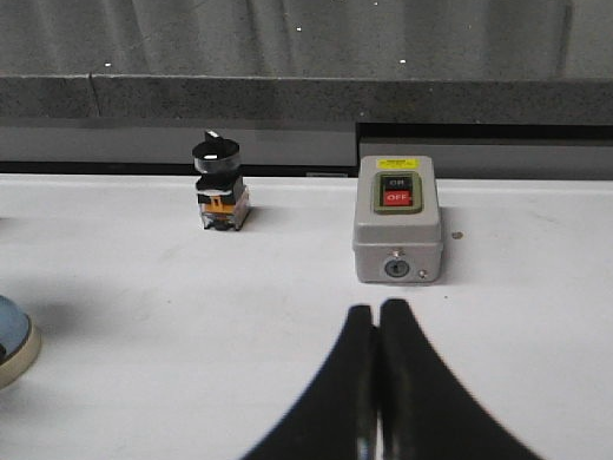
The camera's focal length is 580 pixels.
Q1. How much is the width of the grey switch box @ (396,219)?
1) 0.2 in 2) 1.0 in 3) 0.5 in 4) 2.2 in
A1. 4

Q2. What's the distance to the grey switch box @ (396,219) from the camera position?
1) 14.8 in 2) 9.2 in
A2. 1

